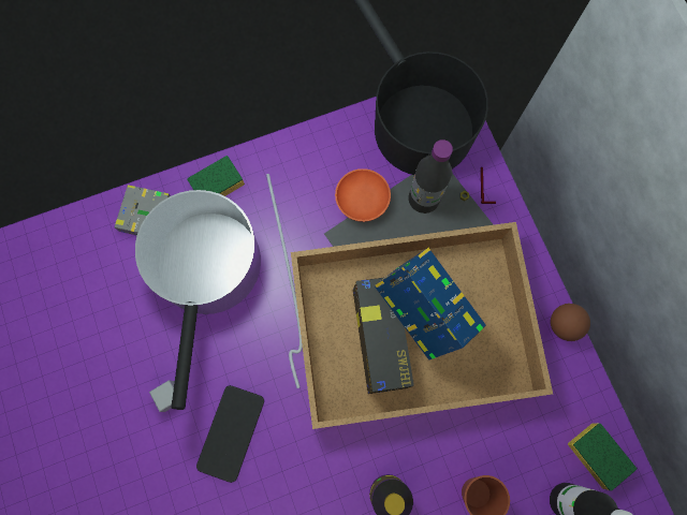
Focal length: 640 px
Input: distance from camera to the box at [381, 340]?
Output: 1.069 meters
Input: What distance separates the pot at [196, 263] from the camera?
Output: 1.179 meters
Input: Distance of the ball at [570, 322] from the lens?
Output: 1.094 meters
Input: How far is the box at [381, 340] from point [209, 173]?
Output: 0.448 meters
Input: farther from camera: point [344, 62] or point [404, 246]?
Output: Point [344, 62]
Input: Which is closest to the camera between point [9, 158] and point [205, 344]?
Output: Point [205, 344]
